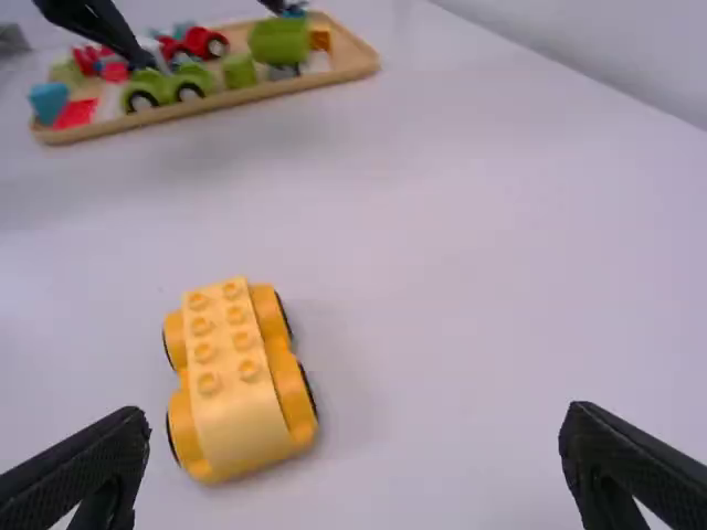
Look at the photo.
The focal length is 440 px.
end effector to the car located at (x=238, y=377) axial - 7.0 cm.
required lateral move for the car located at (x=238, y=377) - Left.
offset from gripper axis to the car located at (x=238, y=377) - 4.9 cm to the left, 4.4 cm down.
